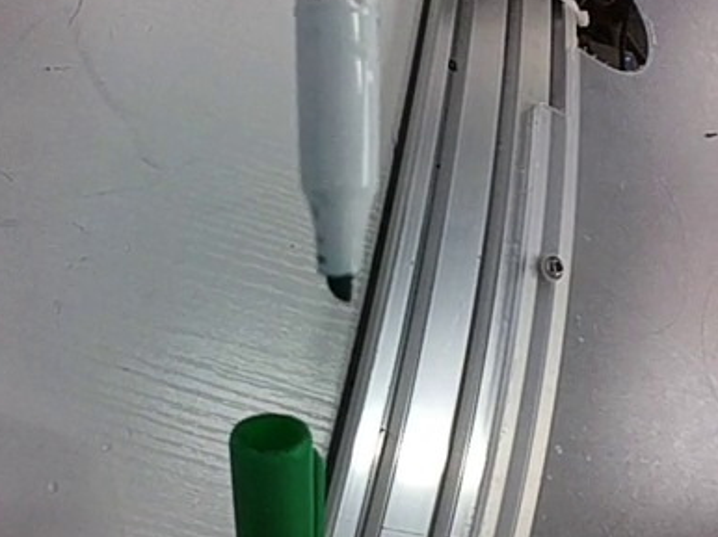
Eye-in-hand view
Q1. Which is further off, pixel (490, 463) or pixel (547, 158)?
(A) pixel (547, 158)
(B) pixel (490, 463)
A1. A

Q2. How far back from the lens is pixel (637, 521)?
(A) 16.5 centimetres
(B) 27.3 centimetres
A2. B

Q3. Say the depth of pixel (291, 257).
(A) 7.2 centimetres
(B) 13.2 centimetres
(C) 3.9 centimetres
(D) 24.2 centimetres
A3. D

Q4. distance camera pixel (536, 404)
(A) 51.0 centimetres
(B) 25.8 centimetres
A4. B

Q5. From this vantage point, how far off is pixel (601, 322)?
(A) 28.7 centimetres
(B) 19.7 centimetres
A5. A

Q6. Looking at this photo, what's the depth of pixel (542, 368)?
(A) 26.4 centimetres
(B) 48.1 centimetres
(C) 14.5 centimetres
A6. A

